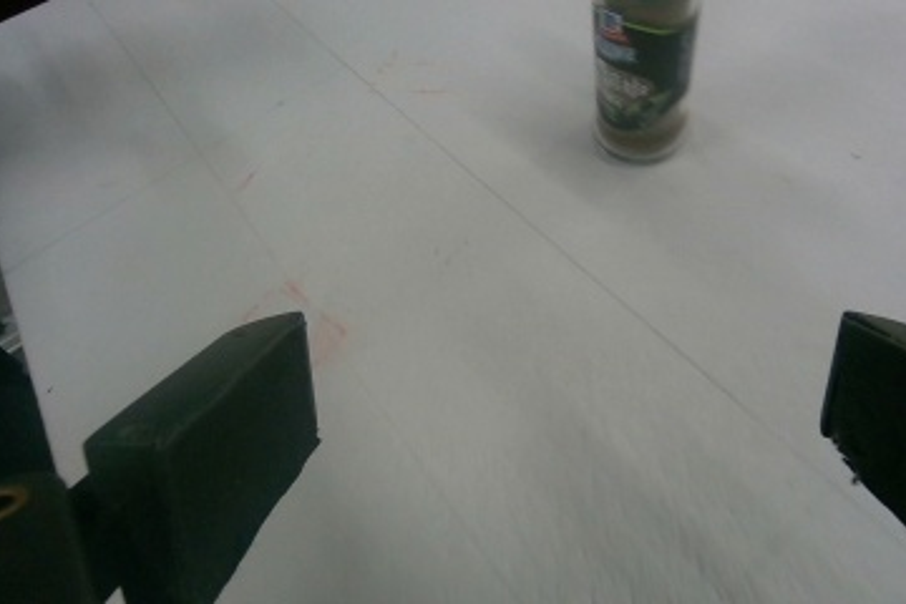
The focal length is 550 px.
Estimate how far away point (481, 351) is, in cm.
20.3
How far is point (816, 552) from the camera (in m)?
0.15
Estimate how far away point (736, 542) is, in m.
0.16
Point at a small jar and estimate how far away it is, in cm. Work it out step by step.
Position in the image: (643, 28)
Opposite edges: (597, 80), (688, 80)
Size in the image = 688 - 597 = 91 px
True size: about 3.4 cm
Depth = focal length * true size / size in the image = 550 * 3.4 / 91 = 20.5 cm
